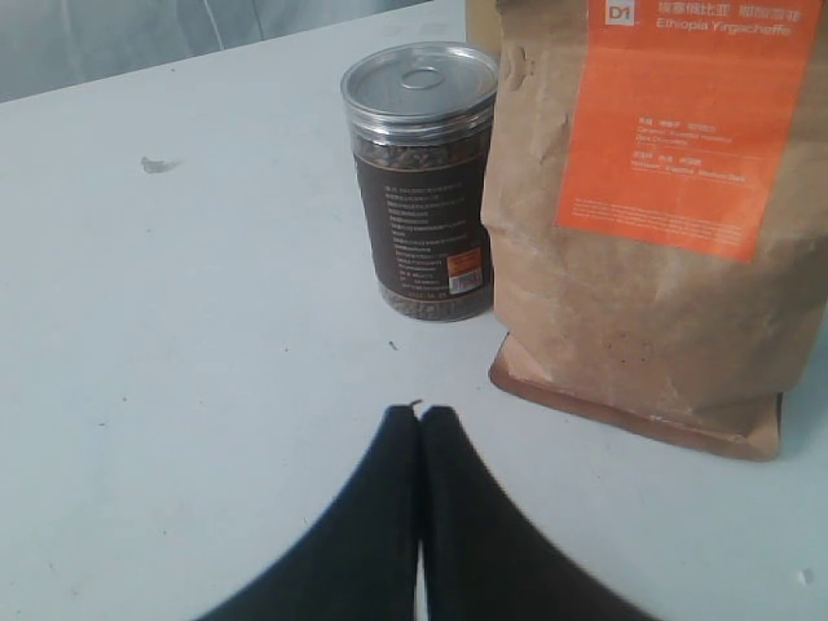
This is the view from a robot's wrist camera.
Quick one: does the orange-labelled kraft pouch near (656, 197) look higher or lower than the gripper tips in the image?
higher

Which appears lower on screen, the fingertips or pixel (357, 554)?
pixel (357, 554)

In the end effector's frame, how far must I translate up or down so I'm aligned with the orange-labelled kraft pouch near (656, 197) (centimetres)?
up: 2.4 centimetres

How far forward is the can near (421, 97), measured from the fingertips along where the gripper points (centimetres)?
18.3 centimetres

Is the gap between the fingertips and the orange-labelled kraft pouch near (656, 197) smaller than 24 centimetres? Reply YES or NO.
YES

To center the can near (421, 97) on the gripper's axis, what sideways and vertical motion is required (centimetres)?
right: 0.2 centimetres, then up: 5.0 centimetres

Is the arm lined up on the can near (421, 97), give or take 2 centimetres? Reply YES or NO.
NO

